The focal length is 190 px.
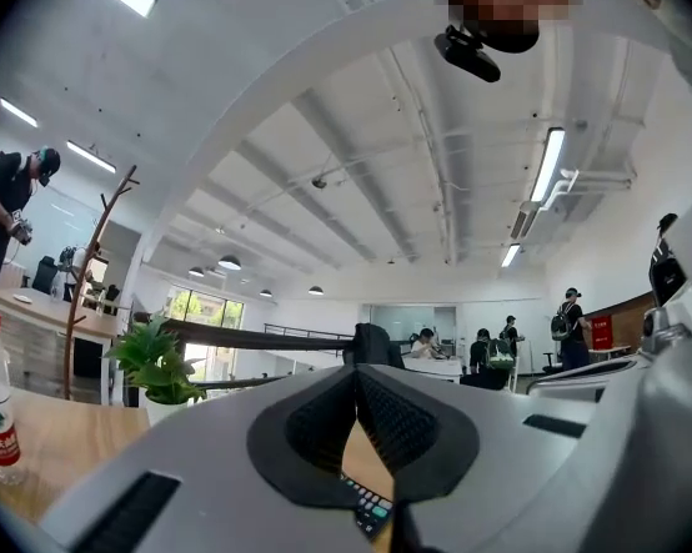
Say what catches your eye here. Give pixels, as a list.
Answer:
- calculator [366, 506]

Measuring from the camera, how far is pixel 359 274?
659.4 centimetres

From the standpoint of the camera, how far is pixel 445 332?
5.243 metres

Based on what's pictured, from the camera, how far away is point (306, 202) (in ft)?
13.201

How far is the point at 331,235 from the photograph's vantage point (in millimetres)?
5333

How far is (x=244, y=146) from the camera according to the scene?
8.714 feet

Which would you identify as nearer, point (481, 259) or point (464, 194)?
point (464, 194)

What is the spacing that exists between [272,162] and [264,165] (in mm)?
167

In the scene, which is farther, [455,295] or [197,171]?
[455,295]

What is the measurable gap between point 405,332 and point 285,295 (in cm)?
474.8

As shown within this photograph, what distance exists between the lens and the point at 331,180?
320.3 cm

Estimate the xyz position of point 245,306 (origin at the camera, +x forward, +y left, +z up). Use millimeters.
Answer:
(6571, 3742, -1117)

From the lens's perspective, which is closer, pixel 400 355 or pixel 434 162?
pixel 400 355

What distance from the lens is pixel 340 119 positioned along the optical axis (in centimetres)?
214.4

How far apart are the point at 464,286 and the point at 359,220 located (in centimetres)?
365.1

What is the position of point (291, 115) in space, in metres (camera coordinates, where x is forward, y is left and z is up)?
(2.141, 0.789, 2.273)

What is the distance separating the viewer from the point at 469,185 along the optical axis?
2.610 metres

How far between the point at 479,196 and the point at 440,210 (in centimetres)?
75.2
